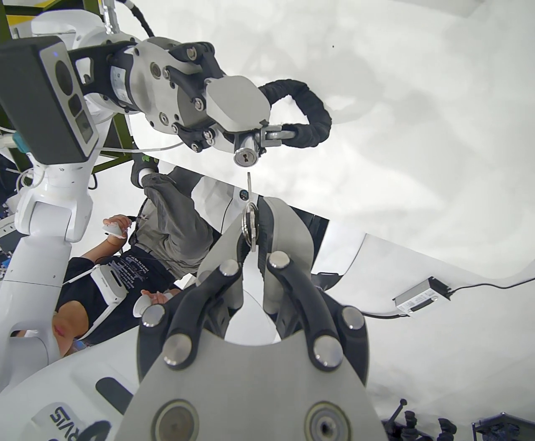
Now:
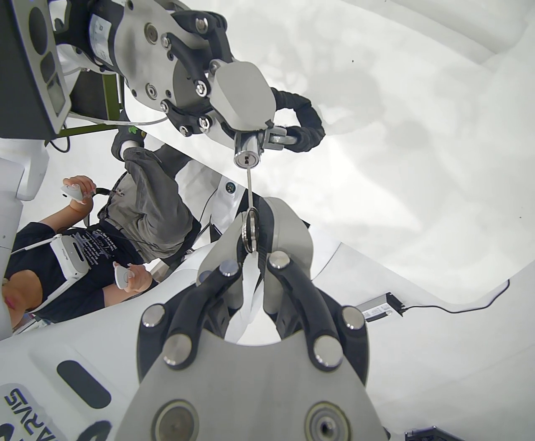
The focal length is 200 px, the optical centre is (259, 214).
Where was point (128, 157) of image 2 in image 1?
[146, 184]
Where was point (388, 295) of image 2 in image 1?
[430, 279]
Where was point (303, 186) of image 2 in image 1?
[309, 182]
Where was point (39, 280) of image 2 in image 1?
[84, 309]
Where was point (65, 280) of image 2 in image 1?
[107, 305]
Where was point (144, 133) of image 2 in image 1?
[157, 160]
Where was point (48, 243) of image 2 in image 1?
[89, 274]
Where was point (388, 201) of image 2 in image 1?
[400, 180]
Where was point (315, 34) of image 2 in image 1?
[290, 30]
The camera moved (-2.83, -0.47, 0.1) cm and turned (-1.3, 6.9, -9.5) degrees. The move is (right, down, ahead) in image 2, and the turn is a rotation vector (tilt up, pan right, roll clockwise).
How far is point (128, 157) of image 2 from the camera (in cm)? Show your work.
In image 1: (146, 184)
Lens distortion: small
Corrected for the turn = (146, 184) rotated by (1.3, -6.9, 9.5) degrees = (119, 155)
Parallax in x = 119 - 128 = -9 px, too small to triangulate
Depth by eye ≈ 73.6 cm
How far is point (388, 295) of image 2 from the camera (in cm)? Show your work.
In image 1: (430, 279)
Lens distortion: too large to triangulate
Depth by eye ≈ 114.1 cm
